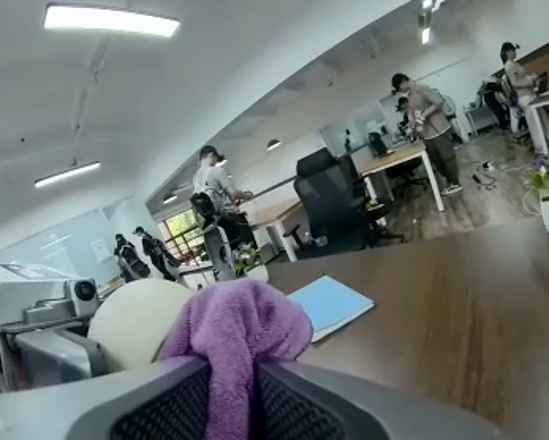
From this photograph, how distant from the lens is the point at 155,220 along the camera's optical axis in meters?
5.422

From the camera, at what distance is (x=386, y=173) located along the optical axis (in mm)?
3843

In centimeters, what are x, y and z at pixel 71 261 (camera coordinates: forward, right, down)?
(371.3, -402.5, 79.0)

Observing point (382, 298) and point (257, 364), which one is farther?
point (382, 298)

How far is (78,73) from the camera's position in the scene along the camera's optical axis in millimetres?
2382

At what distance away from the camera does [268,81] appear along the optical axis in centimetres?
285.3

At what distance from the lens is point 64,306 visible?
5.19 inches

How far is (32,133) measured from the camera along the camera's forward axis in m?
2.634

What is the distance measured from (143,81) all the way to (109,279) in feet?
12.894

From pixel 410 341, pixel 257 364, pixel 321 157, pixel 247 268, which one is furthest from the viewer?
pixel 321 157

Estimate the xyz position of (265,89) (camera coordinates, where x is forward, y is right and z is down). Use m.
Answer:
(2.920, -0.085, -1.682)

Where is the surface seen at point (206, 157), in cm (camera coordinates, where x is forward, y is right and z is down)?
(230.3, -66.7, -63.6)

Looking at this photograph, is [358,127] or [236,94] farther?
[358,127]

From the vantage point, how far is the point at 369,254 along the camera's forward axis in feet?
2.256

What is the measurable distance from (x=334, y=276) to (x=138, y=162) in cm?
553.1

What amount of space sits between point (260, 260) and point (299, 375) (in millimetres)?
753

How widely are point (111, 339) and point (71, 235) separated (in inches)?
219.20

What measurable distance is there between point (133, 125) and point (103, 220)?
2212 mm

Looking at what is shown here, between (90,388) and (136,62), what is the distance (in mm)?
4249

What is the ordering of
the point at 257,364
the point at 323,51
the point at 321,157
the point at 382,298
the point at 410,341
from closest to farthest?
the point at 257,364 → the point at 410,341 → the point at 382,298 → the point at 321,157 → the point at 323,51

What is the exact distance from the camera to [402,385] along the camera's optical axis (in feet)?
0.850

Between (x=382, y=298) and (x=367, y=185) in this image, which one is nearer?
(x=382, y=298)

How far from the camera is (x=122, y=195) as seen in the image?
194.63 inches
